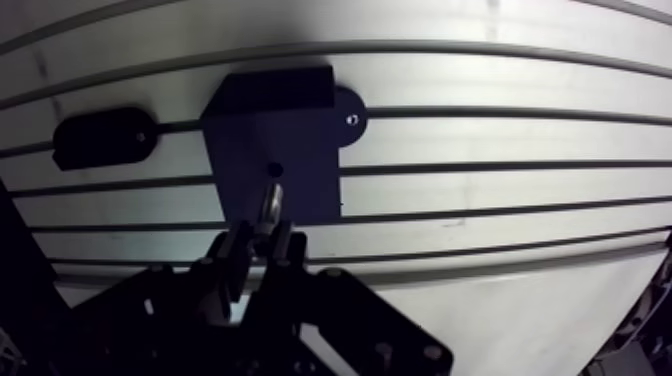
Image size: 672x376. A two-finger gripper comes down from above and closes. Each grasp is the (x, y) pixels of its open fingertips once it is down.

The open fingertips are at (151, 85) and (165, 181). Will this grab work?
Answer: No

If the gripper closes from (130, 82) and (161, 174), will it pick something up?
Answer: No

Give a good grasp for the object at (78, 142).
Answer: [[93, 104], [113, 169]]

